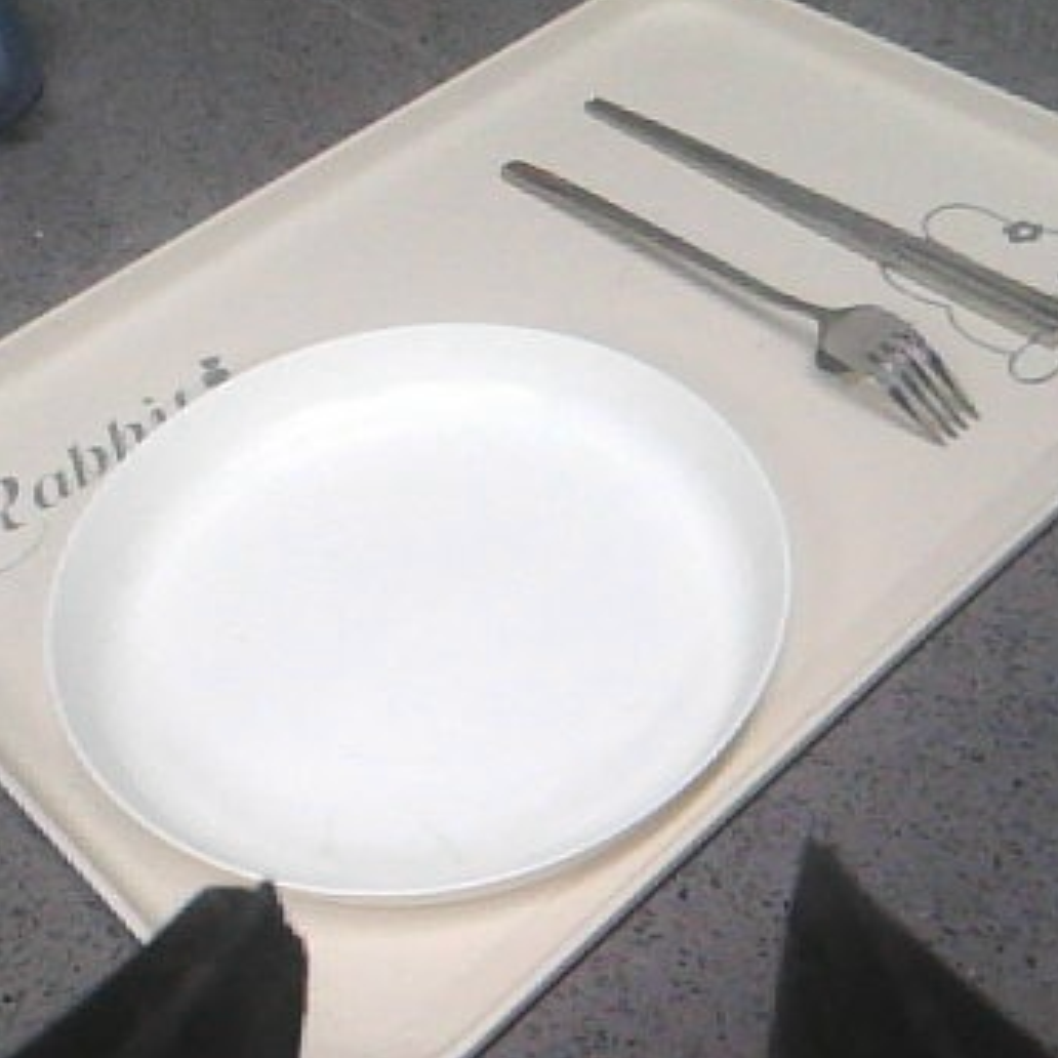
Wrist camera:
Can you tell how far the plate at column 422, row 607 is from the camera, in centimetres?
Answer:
38.8 centimetres, roughly.
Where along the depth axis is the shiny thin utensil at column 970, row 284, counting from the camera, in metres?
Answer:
0.455 metres from the camera.
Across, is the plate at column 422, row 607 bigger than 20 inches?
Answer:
nope
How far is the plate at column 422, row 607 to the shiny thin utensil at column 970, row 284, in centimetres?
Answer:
Best guess: 20.0 centimetres.
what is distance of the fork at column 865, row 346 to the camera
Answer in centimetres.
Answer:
It's roughly 43.6 centimetres from the lens.
